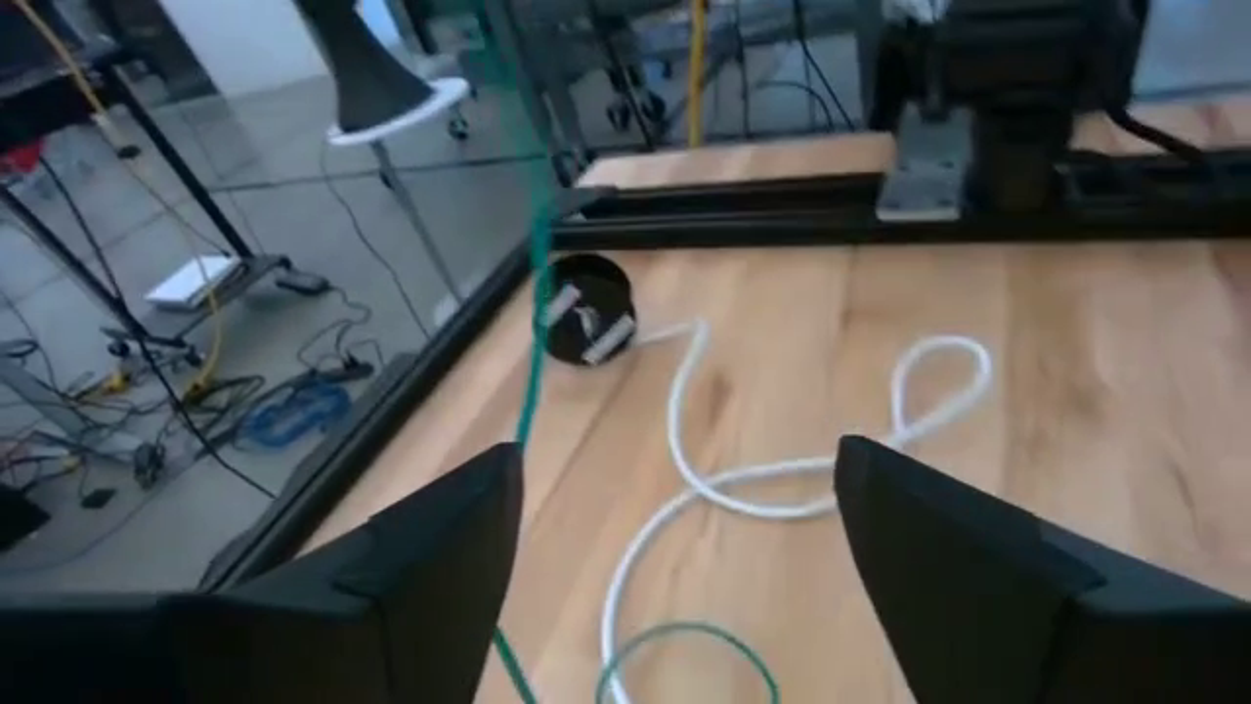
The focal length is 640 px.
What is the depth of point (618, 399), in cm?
39.6
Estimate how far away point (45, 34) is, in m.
1.779
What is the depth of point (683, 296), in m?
0.462
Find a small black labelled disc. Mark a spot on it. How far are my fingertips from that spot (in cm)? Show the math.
Where the fingertips would meet: pixel (689, 468), depth ≈ 11.0 cm
Small black labelled disc: pixel (589, 311), depth ≈ 40.4 cm
Ahead = object depth - fingertip depth = 40.4 - 11.0 = 29.4 cm
Right of the fingertips ≈ -3.6 cm
Down from the fingertips ≈ -4.8 cm
Distance = sqrt(ahead^2 + right^2 + down^2) = sqrt(29.4^2 + (-3.6)^2 + (-4.8)^2) = 30.0 cm
